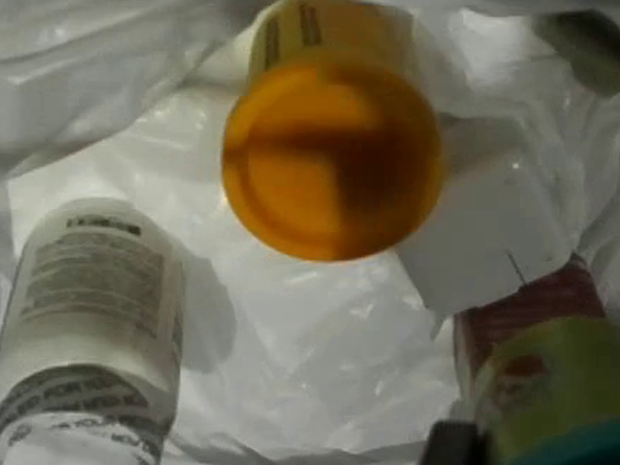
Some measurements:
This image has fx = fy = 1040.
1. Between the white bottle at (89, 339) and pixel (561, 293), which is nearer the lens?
the white bottle at (89, 339)
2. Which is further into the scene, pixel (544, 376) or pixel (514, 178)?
pixel (514, 178)
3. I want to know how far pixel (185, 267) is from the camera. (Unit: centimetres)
31.0 centimeters
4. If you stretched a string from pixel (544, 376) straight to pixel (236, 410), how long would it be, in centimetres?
19.3 centimeters
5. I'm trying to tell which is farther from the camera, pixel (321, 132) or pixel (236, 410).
pixel (236, 410)
